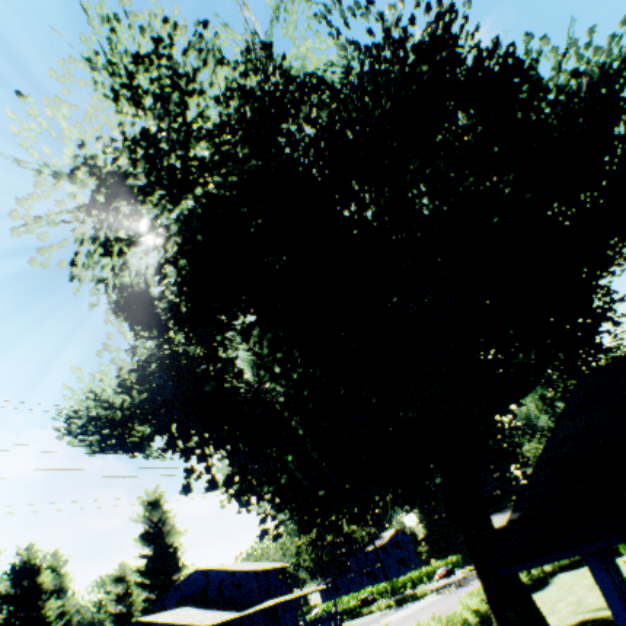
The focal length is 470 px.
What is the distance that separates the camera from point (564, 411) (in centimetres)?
721

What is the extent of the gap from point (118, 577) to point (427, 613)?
55662 millimetres

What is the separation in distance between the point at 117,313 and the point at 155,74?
307 inches

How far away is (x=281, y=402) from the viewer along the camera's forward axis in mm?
12283

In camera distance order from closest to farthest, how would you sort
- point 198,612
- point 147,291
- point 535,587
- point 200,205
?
point 200,205, point 147,291, point 535,587, point 198,612

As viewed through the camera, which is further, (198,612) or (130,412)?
(198,612)

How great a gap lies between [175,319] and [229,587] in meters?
42.8

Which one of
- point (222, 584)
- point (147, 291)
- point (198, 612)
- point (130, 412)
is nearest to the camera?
point (147, 291)

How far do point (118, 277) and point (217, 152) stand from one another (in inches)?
197

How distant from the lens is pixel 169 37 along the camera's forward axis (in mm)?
14238

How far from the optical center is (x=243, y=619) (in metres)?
41.4

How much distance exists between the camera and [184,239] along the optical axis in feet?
41.4

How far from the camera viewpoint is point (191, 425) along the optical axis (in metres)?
9.07

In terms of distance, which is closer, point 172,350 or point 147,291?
point 147,291

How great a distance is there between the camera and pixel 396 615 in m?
39.7

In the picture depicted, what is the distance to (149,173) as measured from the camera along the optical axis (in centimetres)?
1272

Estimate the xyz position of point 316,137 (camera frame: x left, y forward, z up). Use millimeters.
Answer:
(-147, 18078, 6406)

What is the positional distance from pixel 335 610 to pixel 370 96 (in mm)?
53137

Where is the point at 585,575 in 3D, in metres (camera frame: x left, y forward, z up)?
(-16.10, 25.64, -15.54)

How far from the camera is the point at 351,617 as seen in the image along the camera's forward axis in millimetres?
53158

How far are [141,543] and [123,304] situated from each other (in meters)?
65.7

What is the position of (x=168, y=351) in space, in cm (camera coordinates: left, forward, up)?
(523, 1692, -147)

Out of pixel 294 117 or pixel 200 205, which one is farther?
pixel 294 117
